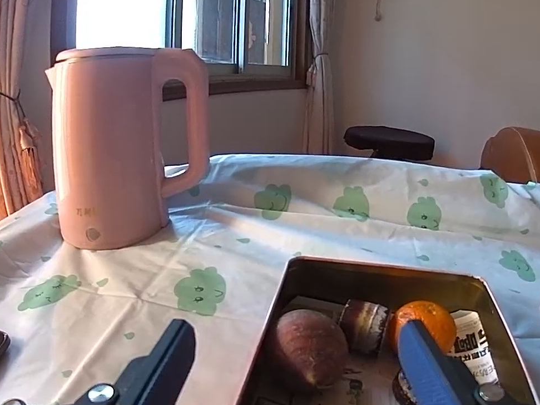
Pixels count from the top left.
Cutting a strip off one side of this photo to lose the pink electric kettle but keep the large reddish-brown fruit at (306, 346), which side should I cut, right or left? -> Left.
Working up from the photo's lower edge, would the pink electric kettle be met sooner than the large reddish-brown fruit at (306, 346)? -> No.
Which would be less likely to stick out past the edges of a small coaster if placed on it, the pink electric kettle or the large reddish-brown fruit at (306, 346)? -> The large reddish-brown fruit.
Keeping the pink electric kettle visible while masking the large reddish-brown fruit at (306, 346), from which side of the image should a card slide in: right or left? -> Right.
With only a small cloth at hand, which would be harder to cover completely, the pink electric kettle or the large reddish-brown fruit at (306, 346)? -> The pink electric kettle.
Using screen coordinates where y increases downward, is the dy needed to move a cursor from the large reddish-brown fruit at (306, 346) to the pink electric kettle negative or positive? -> Negative.
